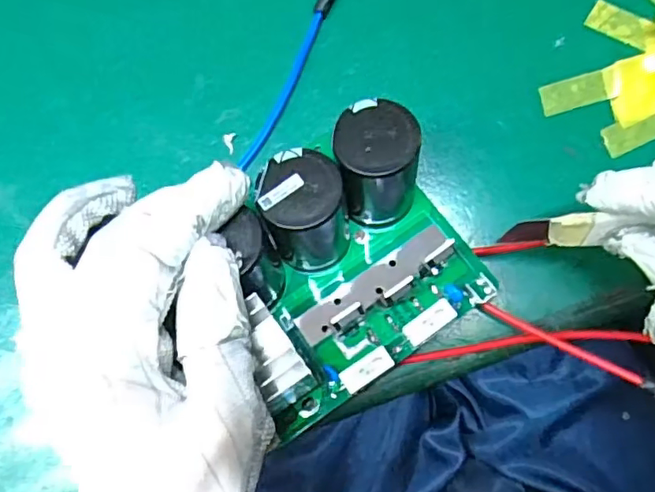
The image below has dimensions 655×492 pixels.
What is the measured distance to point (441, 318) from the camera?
24.0 centimetres

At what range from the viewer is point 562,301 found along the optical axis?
0.270 meters

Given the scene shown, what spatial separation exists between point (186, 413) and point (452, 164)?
0.176 meters

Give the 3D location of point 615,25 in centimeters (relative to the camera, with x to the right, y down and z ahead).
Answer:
(14.4, -11.0, 29.0)

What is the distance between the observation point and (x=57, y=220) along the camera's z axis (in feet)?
0.659

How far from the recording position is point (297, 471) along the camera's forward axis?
0.330 m

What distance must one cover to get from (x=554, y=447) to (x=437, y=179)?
0.580 feet

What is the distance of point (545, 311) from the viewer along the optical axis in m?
0.271

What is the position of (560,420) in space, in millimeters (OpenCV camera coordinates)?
(132, 99, 327)

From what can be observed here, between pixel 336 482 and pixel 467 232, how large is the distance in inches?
6.68

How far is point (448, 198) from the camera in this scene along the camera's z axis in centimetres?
28.1

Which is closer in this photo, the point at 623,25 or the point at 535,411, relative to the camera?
the point at 623,25

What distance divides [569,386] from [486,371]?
0.046 metres

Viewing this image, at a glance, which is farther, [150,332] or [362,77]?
[362,77]

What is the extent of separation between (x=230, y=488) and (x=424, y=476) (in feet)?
0.658

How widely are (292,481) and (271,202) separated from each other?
0.191 metres

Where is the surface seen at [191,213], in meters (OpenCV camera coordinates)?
(-0.045, -0.011, 0.193)

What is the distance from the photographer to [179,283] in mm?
191

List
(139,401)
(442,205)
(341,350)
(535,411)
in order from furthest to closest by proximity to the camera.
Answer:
(535,411) → (442,205) → (341,350) → (139,401)

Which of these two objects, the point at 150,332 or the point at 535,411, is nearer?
the point at 150,332

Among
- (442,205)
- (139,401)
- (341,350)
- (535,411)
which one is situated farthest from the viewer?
(535,411)

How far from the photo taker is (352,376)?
233 mm

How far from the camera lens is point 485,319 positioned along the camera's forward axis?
0.891 ft
